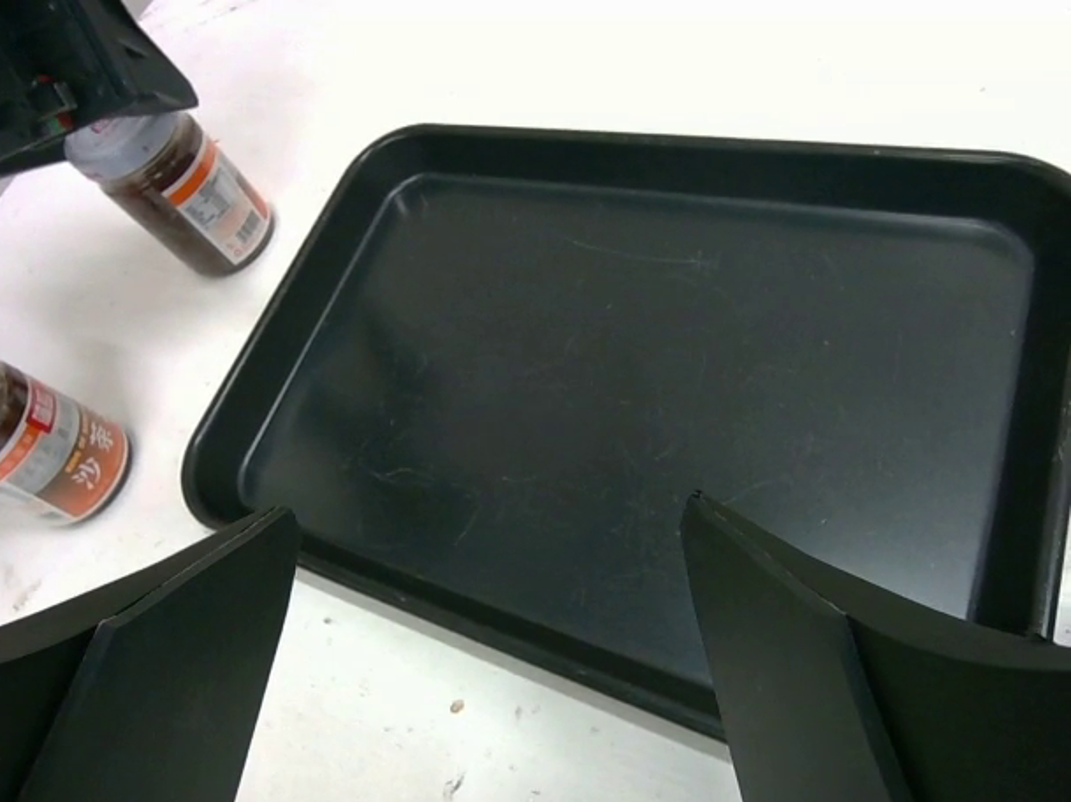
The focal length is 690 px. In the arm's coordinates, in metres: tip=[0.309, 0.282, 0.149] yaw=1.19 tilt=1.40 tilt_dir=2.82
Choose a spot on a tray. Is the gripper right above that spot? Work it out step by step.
Tray: at (651, 350)
Where the gripper would land: (609, 641)
Offset right in the picture: about 0.029 m
Offset up in the picture: about 0.121 m
Picture right, in the arm's axes = (cos(yaw), sin(yaw)) = (cos(1.19), sin(1.19)) = (0.372, 0.928)
Picture up, in the arm's axes = (-sin(yaw), cos(yaw)) = (-0.928, 0.372)
Move = offset right * picture right + offset up * picture up = 0.029 * (0.372, 0.928) + 0.121 * (-0.928, 0.372) = (-0.101, 0.072) m
Goal = tip + move = (0.309, 0.282) + (-0.101, 0.072) = (0.208, 0.354) m
Length of the move = sqrt((-0.101)^2 + 0.072^2) = 0.124 m
Lined up (within 0.02 m)? 0.124 >= 0.02, so no
